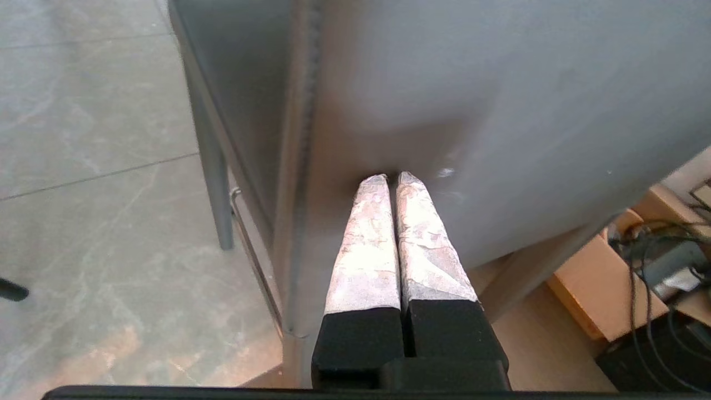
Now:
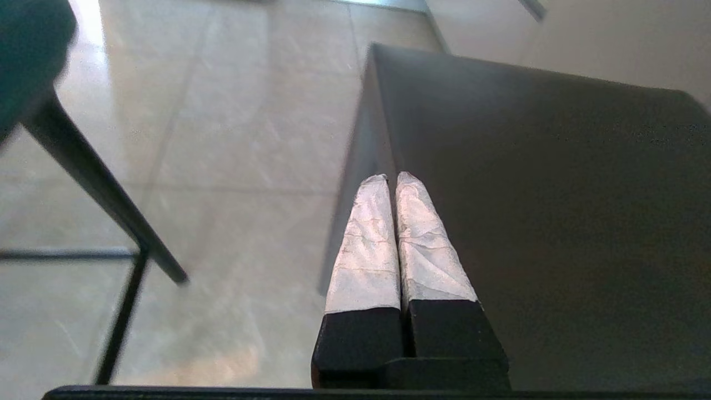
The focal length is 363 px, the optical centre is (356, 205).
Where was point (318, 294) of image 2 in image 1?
[183, 256]
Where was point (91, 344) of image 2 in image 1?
out of view
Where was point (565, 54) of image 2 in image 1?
out of view
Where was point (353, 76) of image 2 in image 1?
[161, 36]
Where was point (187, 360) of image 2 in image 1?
[57, 365]
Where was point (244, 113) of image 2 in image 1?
[39, 101]
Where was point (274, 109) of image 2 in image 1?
[77, 89]
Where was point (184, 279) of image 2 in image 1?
[26, 293]
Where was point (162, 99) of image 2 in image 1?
out of view
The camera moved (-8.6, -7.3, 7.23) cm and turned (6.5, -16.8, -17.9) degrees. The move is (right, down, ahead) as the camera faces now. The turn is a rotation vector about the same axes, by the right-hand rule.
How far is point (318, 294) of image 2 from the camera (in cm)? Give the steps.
Same point in image 1: (183, 256)
Lens distortion: small
Without the rotation = (183, 256) rotated by (-6.5, 16.8, 17.9) degrees = (285, 256)
Disparity in y = 256 - 294 = -38 px
Pixels from centre = 256 - 205 = 51 px
Depth = (focal length * move down - pixels from centre * move ahead) / disparity = (363 * (-7.3) - 51 * 7.23) / (-38) = (-2649.9 - 368.73) / (-38) = -3018.63 / (-38) = 79.4 cm
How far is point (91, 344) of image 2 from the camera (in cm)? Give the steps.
Same point in image 1: out of view, so can't triangulate
Estimated depth: about 67.3 cm
